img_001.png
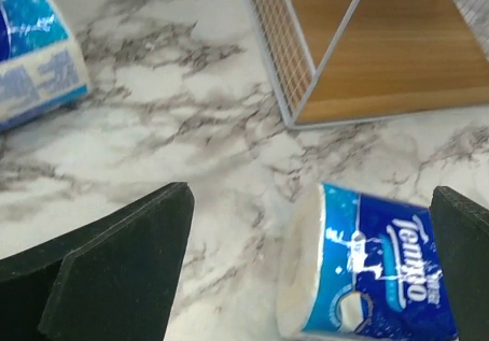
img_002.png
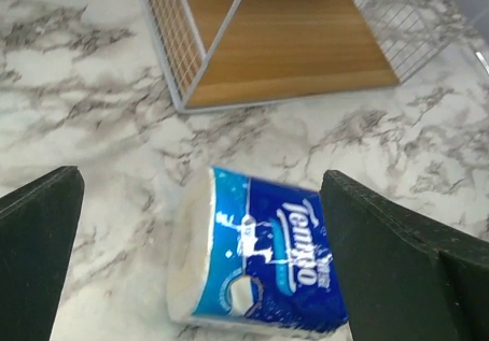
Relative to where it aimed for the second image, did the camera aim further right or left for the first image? left
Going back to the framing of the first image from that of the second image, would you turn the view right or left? left
